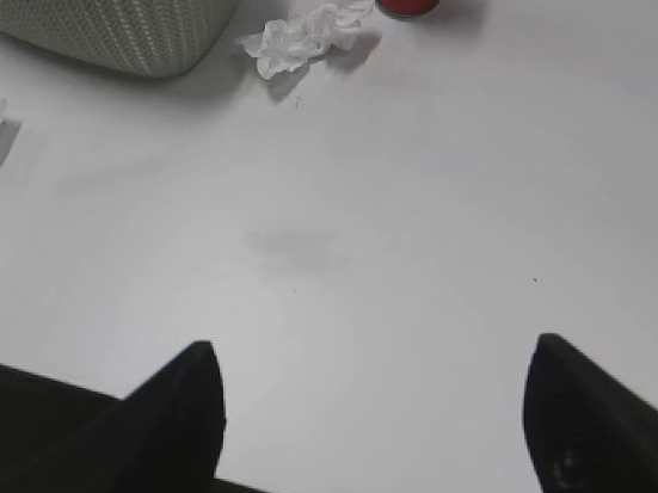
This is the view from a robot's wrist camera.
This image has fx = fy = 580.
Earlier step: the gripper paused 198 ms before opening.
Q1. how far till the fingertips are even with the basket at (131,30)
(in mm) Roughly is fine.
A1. 276

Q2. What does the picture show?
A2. A mostly empty pale surface with a grey woven-textured container, a crumpled white piece of thin material and part of a red object along the top, and dark gripper fingers at the bottom.

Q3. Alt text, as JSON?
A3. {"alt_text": "Pale tabletop with a grey textured basket, a crumpled white wrapper and a partly visible red object at the top, seen between dark gripper fingers."}

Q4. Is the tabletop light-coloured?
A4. Yes, the tabletop is a pale white or grey.

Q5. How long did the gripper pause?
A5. The gripper paused for 198 ms.

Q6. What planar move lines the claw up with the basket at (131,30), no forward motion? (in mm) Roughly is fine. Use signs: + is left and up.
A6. 139, 55

